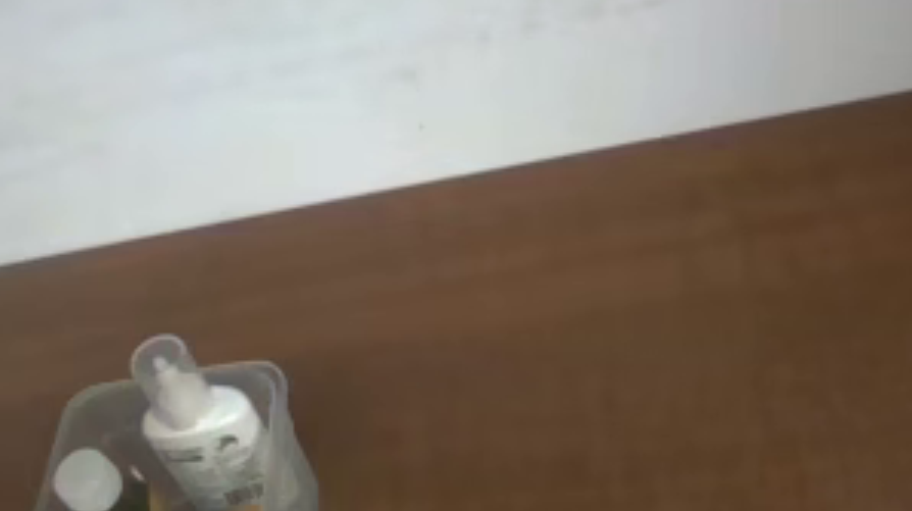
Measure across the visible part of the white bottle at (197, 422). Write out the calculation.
True size ≈ 5.8 cm
Edge pixels: (156, 453), (240, 392)
Size in the image = √((240 − 156)² + (453 − 392)²) = 104 px
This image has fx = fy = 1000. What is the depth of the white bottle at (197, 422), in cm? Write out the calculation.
Depth = focal length × true size / size in the image = 1000 × 5.8 / 104 = 55.8 cm
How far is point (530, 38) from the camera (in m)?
0.66
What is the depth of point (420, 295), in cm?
67.9
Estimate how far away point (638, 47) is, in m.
0.66
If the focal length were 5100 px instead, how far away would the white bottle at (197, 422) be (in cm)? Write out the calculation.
Depth = focal length × true size / size in the image = 5100 × 5.8 / 104 = 284.4 cm
